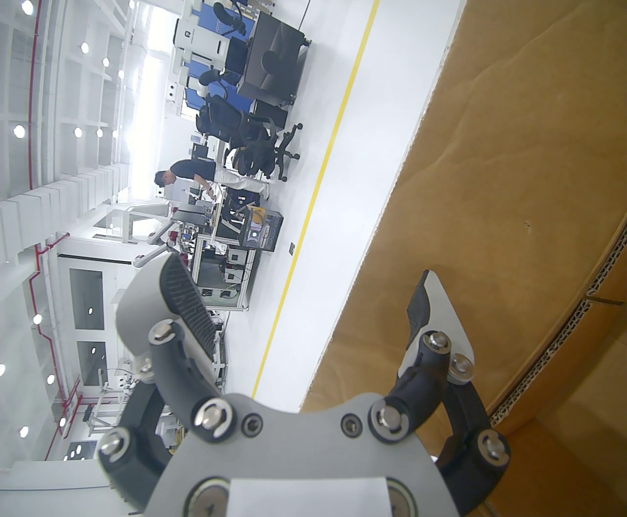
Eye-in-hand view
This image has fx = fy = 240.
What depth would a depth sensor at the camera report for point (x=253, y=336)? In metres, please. 3.31 m.
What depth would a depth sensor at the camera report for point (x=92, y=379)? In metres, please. 8.88 m.
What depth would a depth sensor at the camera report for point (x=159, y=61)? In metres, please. 8.13 m.
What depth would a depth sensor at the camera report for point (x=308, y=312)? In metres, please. 1.99 m.
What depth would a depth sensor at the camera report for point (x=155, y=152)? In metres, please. 9.12 m.
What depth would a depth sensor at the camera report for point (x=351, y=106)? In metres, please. 1.79 m.
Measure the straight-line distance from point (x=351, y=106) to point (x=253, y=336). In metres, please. 2.94 m.
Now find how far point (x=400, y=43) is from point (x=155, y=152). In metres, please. 10.64 m.
